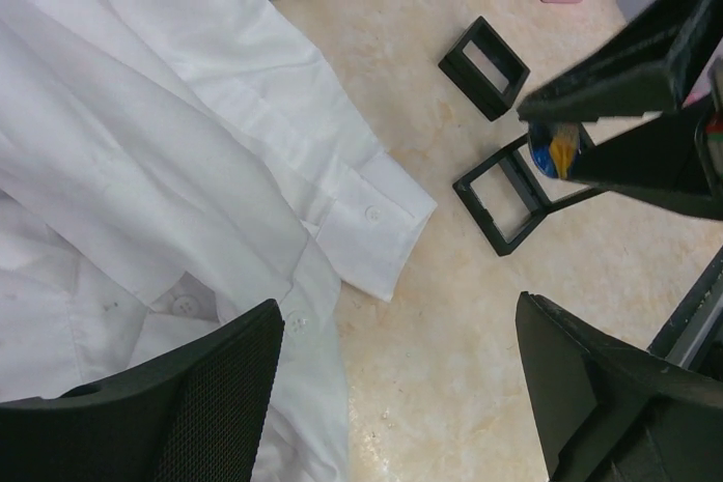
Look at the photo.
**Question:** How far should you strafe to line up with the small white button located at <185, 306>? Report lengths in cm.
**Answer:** Left: 9.9cm

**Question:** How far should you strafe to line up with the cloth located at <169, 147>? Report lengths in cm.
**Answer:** Left: 9.7cm

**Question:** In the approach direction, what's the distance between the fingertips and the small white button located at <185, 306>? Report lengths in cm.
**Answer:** 2.8cm

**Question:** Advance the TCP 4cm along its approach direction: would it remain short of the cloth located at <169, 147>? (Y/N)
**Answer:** Y

